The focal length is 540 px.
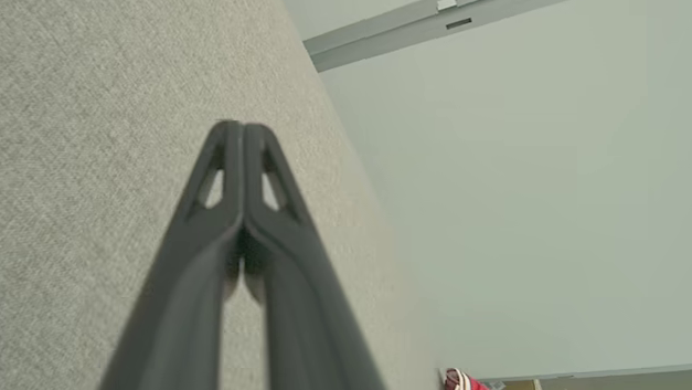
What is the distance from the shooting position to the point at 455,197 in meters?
0.990

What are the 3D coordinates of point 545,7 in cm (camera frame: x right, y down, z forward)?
(26.3, -25.1, 76.0)

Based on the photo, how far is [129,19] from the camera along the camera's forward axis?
213mm

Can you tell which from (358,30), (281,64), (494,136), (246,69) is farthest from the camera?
(494,136)

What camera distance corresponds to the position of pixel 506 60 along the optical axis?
0.814 meters

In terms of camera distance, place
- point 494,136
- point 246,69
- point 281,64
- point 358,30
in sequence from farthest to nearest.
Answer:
point 494,136 → point 358,30 → point 281,64 → point 246,69

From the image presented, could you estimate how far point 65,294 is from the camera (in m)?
0.167

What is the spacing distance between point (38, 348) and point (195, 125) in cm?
12.6

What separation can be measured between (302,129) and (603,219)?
766 millimetres

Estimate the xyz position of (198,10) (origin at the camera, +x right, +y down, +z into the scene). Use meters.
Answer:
(-0.078, -0.099, 0.273)

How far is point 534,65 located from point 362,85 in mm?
240

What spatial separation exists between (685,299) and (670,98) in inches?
17.17

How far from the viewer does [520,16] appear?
0.768 metres

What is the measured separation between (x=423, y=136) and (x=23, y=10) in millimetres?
786

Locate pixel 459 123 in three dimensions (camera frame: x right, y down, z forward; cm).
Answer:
(17.2, -11.4, 89.1)

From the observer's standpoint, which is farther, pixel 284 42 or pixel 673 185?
pixel 673 185

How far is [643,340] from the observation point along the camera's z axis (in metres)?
1.203

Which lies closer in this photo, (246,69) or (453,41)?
(246,69)

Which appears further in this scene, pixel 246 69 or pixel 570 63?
pixel 570 63

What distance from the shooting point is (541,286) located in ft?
3.676

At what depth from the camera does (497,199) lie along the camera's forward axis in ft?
3.247

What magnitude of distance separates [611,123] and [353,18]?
0.416m

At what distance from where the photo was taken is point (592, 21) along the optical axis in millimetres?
774
